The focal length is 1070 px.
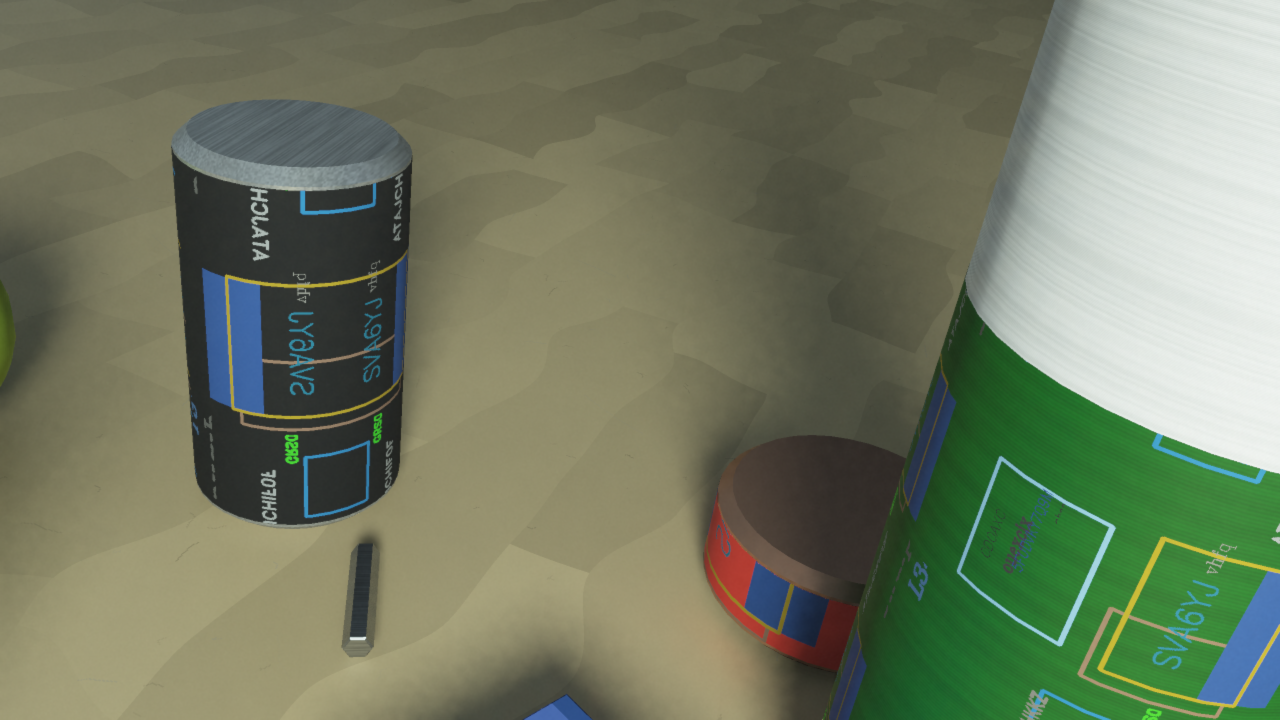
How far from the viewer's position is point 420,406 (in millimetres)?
414

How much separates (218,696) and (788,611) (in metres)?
0.158

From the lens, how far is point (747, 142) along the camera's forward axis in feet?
2.530

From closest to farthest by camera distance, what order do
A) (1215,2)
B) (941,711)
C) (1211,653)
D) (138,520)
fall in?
1. (1215,2)
2. (1211,653)
3. (941,711)
4. (138,520)

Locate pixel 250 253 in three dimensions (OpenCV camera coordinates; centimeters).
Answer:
(-10.6, -2.9, 29.1)

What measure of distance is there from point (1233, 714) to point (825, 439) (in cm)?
20.2

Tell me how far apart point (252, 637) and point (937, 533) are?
20.0 centimetres

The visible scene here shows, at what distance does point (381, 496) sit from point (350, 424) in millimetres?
37

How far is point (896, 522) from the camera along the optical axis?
21.2 cm

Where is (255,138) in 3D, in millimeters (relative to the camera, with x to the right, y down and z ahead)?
(-107, -62, 298)

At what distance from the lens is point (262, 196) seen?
0.283 meters

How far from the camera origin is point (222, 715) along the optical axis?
10.90 inches

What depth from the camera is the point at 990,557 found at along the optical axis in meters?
0.182

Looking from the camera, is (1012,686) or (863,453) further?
(863,453)

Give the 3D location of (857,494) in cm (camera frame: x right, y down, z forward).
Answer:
(7.0, 4.3, 34.3)

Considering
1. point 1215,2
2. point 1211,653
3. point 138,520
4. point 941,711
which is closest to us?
point 1215,2

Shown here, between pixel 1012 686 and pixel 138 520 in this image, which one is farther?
pixel 138 520

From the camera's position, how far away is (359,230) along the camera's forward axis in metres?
0.298

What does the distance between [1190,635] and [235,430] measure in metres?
0.259

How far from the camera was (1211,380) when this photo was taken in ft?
0.490

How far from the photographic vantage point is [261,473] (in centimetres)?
32.7

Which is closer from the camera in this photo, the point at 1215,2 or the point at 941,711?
the point at 1215,2

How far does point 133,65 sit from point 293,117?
488 mm
